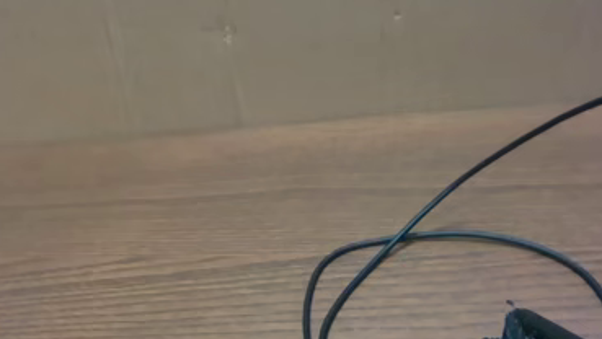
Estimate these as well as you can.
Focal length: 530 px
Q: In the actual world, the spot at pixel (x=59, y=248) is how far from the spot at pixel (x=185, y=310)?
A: 167 mm
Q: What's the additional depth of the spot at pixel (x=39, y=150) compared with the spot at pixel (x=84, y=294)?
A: 271 mm
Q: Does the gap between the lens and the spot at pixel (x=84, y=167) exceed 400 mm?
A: yes
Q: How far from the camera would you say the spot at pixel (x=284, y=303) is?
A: 375 mm
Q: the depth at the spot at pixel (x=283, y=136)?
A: 618 mm
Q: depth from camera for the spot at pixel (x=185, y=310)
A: 381 mm
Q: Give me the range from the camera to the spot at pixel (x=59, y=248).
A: 470 mm
